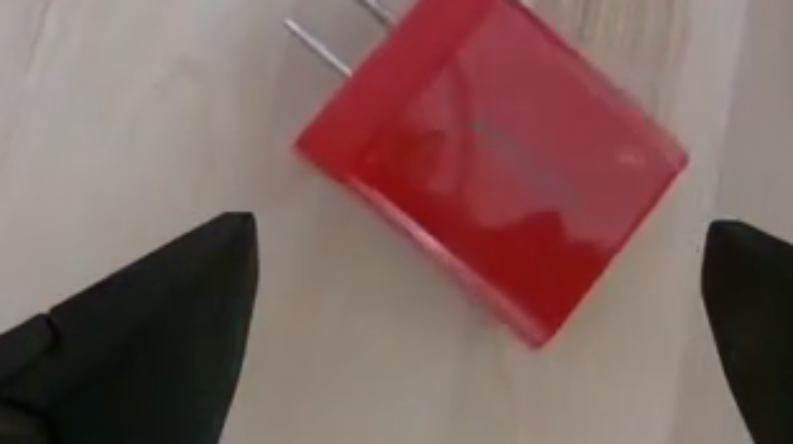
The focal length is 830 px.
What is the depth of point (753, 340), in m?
0.09
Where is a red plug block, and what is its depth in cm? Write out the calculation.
Location: (493, 146)
Endpoints: (387, 218), (548, 24)
Apparent size = √((548 - 387)² + (218 - 24)²) = 252 px
Physical size ≈ 4.4 cm
Depth = focal length · physical size / apparent size = 830 · 4.4 / 252 = 14.5 cm
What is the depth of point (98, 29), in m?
0.16
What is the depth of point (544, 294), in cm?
14.0
